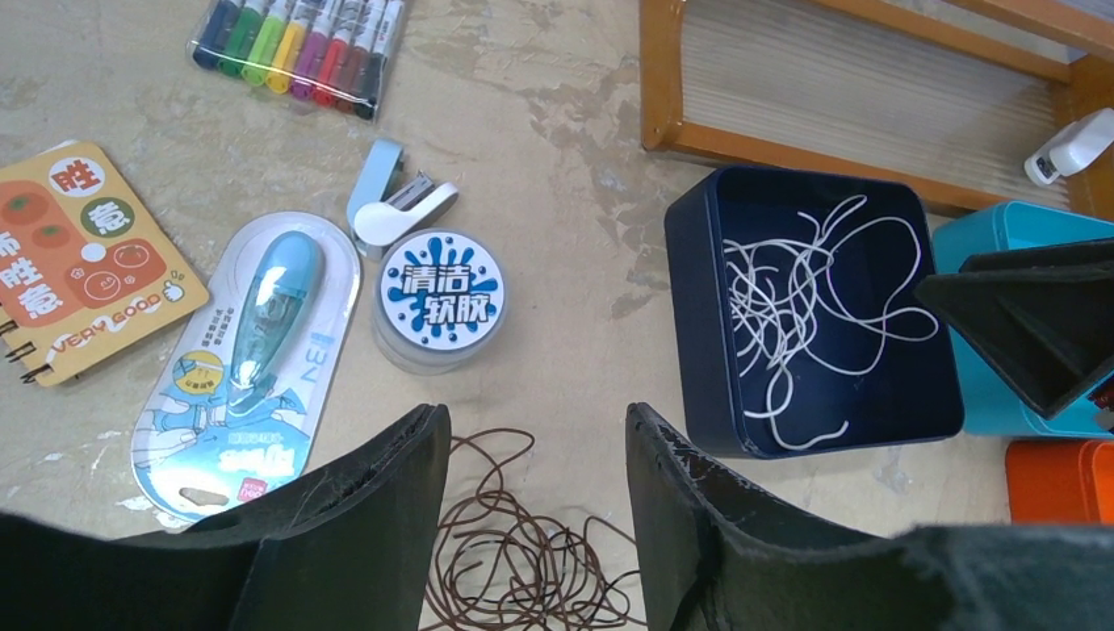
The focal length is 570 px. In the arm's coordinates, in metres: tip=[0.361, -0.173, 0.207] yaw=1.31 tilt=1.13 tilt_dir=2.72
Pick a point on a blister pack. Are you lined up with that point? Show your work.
Blister pack: pixel (251, 356)
Going straight down, the gripper lands at: (441, 448)
Offset right in the picture ≈ -0.100 m
Offset up in the picture ≈ 0.042 m
Picture right, in the arm's axes = (cos(yaw), sin(yaw)) = (cos(1.31), sin(1.31)) = (0.258, 0.966)
Picture up, in the arm's axes = (-sin(yaw), cos(yaw)) = (-0.966, 0.258)
Move = offset right * picture right + offset up * picture up = -0.100 * (0.258, 0.966) + 0.042 * (-0.966, 0.258) = (-0.066, -0.086) m
New position = tip + move = (0.361, -0.173) + (-0.066, -0.086) = (0.295, -0.259) m
Distance to move = sqrt((-0.066)^2 + (-0.086)^2) = 0.108 m
Lined up (within 0.02 m)? 0.108 >= 0.02, so no
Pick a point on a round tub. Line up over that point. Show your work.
Round tub: pixel (439, 309)
Going straight down, the gripper lands at: (441, 448)
Offset right in the picture ≈ -0.013 m
Offset up in the picture ≈ 0.061 m
Picture right, in the arm's axes = (cos(yaw), sin(yaw)) = (cos(1.31), sin(1.31)) = (0.258, 0.966)
Picture up, in the arm's axes = (-sin(yaw), cos(yaw)) = (-0.966, 0.258)
Move = offset right * picture right + offset up * picture up = -0.013 * (0.258, 0.966) + 0.061 * (-0.966, 0.258) = (-0.062, 0.003) m
New position = tip + move = (0.361, -0.173) + (-0.062, 0.003) = (0.299, -0.170) m
Distance to move = sqrt((-0.062)^2 + 0.003^2) = 0.062 m
Lined up to begin with (within 0.02 m)? 0.062 >= 0.02, so no
